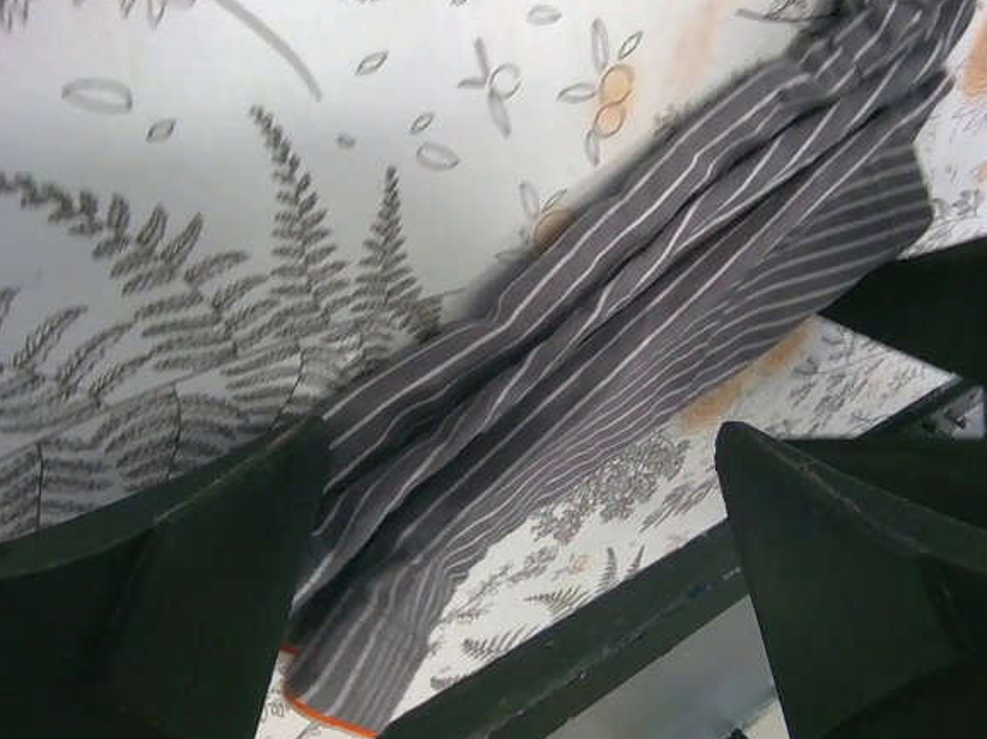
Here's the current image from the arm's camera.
> Forward distance along the gripper's axis, fingertips to the striped cloth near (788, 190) (centimetres)? No need to be exact. Leave out the unit.
8
> Left or right: where is the striped cloth relative to the jaws?
right
